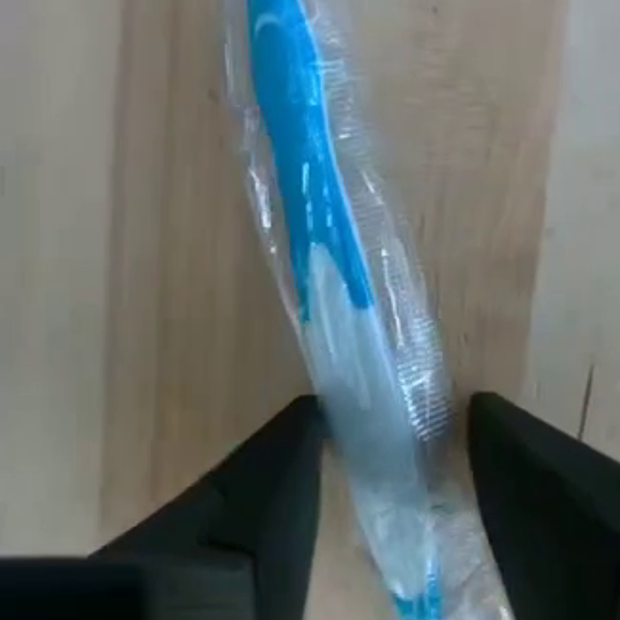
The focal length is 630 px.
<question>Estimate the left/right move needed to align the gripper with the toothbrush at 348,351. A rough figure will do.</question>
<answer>1 cm to the left, roughly.</answer>
